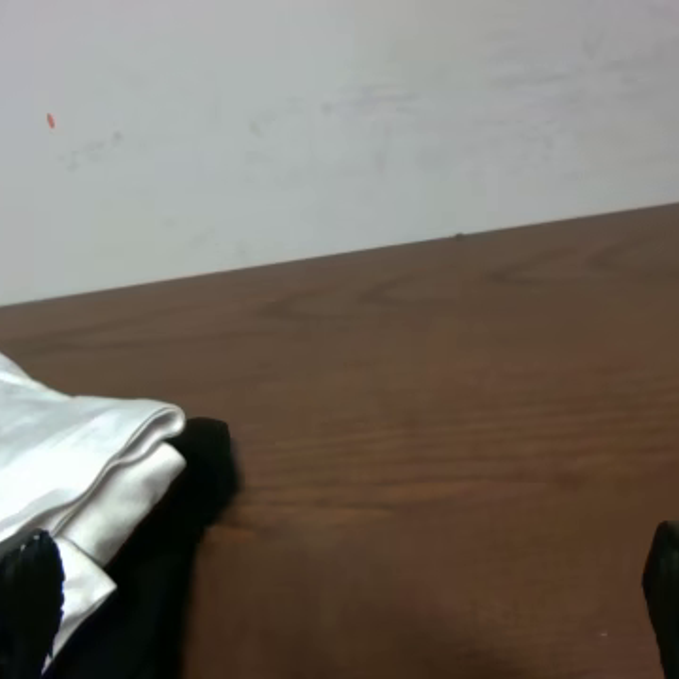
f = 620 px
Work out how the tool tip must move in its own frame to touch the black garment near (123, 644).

left: 3.2 in, down: 5.3 in, forward: 3.4 in

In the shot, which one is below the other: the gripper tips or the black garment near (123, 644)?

the black garment near (123, 644)

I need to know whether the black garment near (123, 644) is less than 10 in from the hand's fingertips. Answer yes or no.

yes

